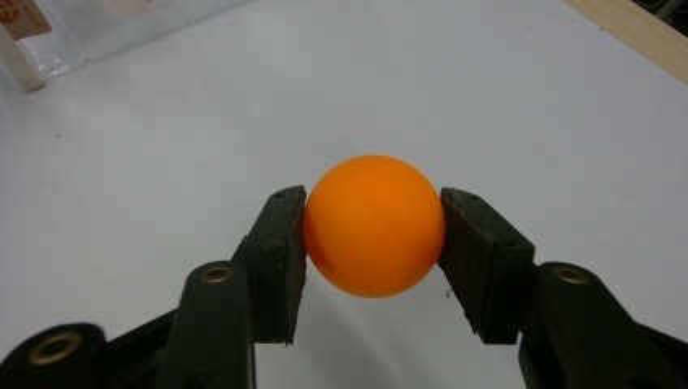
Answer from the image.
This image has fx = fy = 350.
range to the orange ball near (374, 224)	84 mm
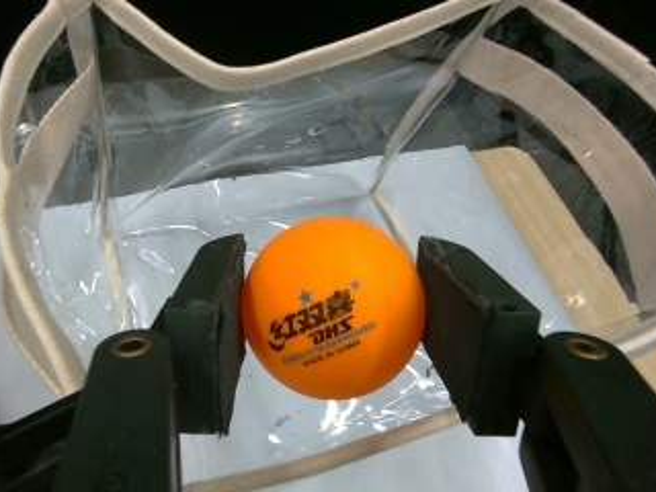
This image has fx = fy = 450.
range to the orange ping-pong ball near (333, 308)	73 mm
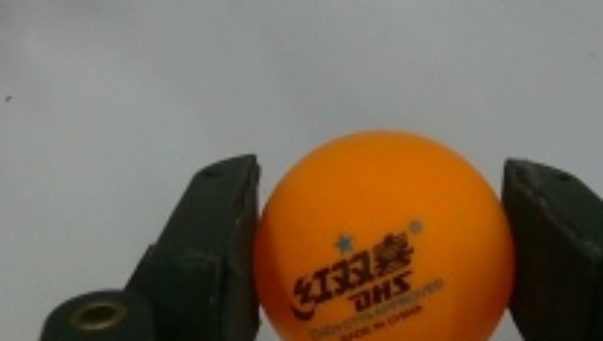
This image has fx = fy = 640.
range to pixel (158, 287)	69 mm
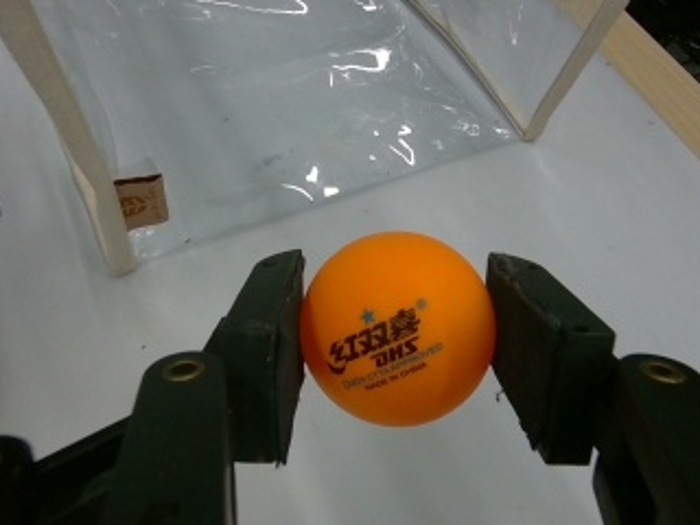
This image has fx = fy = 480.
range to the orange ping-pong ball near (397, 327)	71 mm
